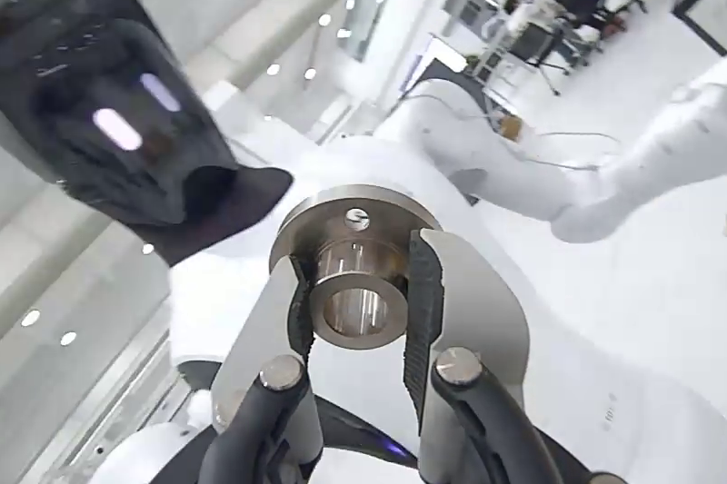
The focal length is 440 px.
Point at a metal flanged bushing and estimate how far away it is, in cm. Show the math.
Position in the image: (349, 235)
Edge pixels: (323, 337), (372, 185)
Size in pixels = sqrt((372 - 323)^2 + (337 - 185)^2) = 160 px
Physical size ≈ 4.9 cm
Depth = focal length * physical size / size in pixels = 440 * 4.9 / 160 = 13.5 cm
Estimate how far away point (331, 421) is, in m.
0.31
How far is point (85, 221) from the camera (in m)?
3.93
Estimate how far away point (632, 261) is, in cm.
214.2
